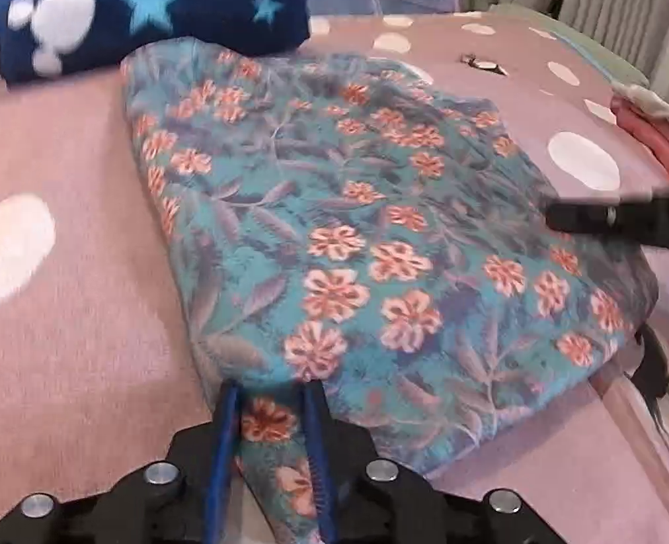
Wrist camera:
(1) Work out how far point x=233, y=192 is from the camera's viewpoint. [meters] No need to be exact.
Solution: 0.15m
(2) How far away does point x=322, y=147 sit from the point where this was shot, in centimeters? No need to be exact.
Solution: 20cm
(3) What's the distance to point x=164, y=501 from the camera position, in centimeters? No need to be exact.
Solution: 6cm
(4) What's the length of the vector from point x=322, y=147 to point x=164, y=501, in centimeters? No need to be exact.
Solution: 18cm
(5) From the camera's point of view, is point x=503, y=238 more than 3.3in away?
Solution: yes
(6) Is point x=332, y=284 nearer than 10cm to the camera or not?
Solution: no
